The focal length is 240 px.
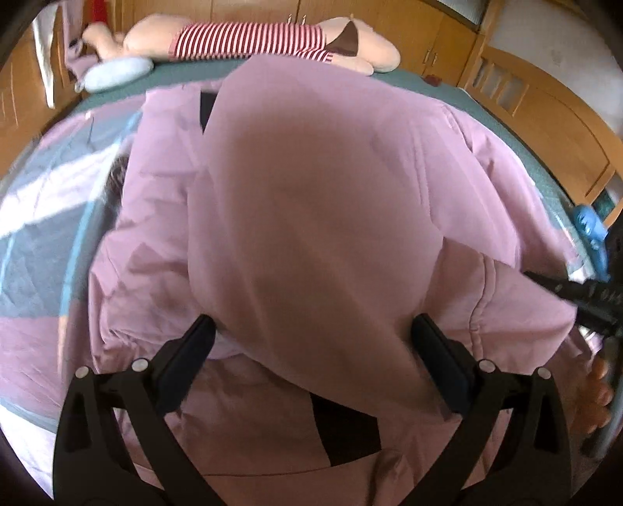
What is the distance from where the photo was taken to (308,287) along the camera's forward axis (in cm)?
9.3

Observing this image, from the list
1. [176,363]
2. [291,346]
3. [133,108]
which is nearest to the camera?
[176,363]

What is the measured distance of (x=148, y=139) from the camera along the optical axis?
0.516ft

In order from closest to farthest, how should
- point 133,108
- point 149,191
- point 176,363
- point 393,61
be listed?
point 176,363
point 149,191
point 133,108
point 393,61

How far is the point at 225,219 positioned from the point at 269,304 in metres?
0.043

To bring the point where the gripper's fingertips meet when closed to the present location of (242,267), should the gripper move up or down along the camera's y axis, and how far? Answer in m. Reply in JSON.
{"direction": "up", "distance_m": 0.027}

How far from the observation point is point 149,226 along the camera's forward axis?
13.7cm

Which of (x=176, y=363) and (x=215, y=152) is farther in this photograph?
(x=215, y=152)

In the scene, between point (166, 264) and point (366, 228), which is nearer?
point (366, 228)

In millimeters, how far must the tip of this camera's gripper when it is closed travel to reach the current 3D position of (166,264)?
95

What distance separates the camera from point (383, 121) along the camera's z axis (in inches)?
4.61

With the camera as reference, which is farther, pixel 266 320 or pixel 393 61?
pixel 393 61

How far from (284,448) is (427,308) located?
0.106m

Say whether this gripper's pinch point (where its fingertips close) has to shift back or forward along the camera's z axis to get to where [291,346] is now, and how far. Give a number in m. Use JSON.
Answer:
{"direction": "back", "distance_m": 0.037}

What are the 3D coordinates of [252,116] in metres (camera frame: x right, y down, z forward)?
(-0.031, -0.069, 0.109)

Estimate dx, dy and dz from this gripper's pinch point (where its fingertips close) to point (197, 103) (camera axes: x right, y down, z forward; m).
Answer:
(-0.106, -0.169, 0.044)

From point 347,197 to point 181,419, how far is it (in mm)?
144

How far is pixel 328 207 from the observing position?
0.102 meters

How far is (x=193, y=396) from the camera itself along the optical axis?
0.333 feet

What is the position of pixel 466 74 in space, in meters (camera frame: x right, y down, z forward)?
(0.965, -1.083, 0.958)

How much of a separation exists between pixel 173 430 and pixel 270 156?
0.152m

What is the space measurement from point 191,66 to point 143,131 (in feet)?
2.229

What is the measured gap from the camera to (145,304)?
0.389ft

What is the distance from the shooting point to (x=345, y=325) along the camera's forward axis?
0.090m

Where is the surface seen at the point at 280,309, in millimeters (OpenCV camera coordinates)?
(-13, 24, 94)

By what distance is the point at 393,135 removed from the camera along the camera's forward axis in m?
0.117

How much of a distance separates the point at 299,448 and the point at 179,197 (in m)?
0.174
